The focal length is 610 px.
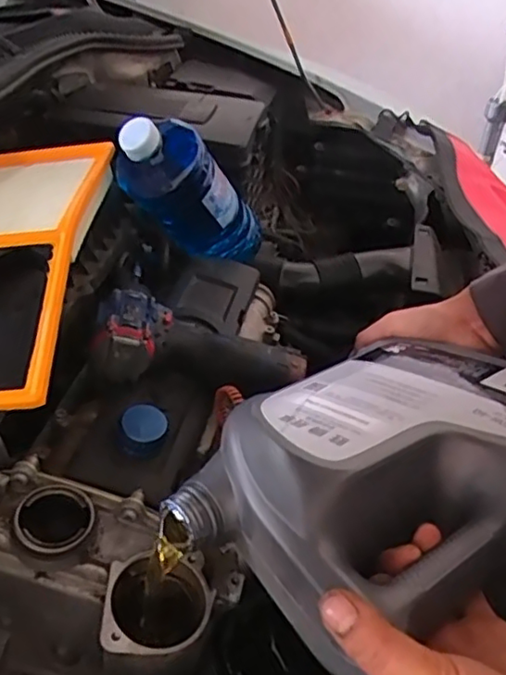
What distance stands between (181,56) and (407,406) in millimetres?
1014

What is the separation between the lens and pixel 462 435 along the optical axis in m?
0.391

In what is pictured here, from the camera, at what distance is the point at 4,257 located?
492 millimetres

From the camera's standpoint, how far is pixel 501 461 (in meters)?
0.382

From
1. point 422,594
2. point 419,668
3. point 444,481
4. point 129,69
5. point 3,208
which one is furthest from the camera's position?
point 129,69

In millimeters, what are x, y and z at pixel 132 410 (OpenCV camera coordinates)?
(-104, 63, 519)

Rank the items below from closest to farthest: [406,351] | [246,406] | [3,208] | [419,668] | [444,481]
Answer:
1. [419,668]
2. [444,481]
3. [246,406]
4. [406,351]
5. [3,208]

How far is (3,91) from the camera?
30.88 inches

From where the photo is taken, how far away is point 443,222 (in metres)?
1.034

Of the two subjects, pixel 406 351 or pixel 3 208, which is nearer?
pixel 406 351

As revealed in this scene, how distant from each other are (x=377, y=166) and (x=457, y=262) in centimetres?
29.6

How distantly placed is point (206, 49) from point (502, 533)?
3.699ft

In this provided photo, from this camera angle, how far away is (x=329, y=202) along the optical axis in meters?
1.219

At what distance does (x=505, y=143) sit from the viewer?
1884 millimetres

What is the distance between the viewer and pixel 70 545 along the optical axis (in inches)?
16.21

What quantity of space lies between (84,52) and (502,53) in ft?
6.173

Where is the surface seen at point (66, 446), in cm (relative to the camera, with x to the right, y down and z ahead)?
(-16.6, 9.7, 53.8)

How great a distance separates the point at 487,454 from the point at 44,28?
3.263 ft

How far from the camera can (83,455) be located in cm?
52.0

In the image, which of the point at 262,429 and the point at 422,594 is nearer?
the point at 422,594

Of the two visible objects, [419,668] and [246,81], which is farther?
[246,81]

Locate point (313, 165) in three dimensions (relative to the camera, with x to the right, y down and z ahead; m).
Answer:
(0.121, -0.344, 1.220)

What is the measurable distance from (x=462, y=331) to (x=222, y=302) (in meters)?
0.281
